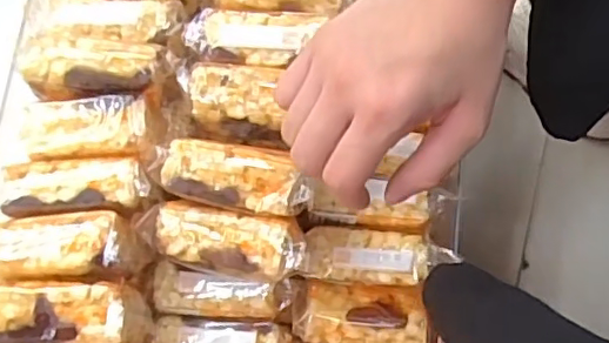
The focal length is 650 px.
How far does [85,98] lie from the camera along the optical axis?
381mm

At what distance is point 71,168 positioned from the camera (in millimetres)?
373

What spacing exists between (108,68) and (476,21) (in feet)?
0.685

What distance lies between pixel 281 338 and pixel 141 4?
0.219 m

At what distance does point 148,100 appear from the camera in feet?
1.266

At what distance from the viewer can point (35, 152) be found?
37.3 cm

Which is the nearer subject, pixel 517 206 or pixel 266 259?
pixel 266 259

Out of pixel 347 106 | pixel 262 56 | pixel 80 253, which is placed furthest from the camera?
pixel 262 56

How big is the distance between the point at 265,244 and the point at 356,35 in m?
0.129

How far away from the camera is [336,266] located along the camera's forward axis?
0.405 meters

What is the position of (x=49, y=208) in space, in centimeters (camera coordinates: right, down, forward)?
(-14.1, 2.1, 36.3)

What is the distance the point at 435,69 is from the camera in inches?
10.75

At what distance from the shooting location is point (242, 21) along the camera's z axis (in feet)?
1.258

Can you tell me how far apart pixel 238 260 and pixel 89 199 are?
0.089 meters

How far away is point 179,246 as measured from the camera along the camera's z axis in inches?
14.48

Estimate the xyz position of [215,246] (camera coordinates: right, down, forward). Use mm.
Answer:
(-49, 41, 363)

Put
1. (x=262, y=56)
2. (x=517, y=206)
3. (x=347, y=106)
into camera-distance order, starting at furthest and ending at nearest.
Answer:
(x=517, y=206), (x=262, y=56), (x=347, y=106)

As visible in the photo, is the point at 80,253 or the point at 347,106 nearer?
the point at 347,106

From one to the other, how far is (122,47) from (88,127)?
0.166 ft

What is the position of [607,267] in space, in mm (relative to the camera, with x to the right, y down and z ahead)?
(244, 77, 527)

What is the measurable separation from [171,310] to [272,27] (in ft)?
0.596

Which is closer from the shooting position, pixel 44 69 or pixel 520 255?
pixel 44 69

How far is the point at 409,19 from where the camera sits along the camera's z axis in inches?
11.17
